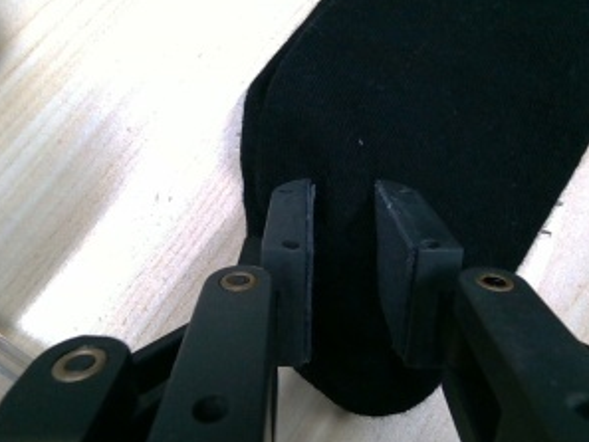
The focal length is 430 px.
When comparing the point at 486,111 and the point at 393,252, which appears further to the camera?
the point at 486,111

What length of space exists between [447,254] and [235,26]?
0.094 m

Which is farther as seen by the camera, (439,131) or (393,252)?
(439,131)

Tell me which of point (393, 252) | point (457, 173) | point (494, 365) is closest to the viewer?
point (494, 365)

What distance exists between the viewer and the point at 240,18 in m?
0.127

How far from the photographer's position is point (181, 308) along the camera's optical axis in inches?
4.37

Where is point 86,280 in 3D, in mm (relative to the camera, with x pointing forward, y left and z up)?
(111, 52, -15)

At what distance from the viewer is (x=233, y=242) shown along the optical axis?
115mm

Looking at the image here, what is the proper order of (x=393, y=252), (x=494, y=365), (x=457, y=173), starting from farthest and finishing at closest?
(x=457, y=173) → (x=393, y=252) → (x=494, y=365)

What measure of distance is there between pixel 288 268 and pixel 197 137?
0.063m

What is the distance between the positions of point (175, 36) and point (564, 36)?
4.55 inches

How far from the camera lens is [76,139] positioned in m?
0.117

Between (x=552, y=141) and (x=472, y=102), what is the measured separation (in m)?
0.026

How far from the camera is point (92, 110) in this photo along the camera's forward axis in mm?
119

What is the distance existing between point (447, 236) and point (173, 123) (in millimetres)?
81

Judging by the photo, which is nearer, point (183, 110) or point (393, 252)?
point (393, 252)

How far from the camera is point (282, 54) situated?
0.401 ft

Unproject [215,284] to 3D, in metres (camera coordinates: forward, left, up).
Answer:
(0.066, 0.012, -0.010)

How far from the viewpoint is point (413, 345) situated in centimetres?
7.6

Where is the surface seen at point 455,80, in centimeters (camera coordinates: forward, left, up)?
(11.8, -4.5, 4.0)

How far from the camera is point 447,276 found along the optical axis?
72 mm

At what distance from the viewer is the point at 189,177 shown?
0.117 meters

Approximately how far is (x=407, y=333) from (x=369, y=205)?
0.129 feet
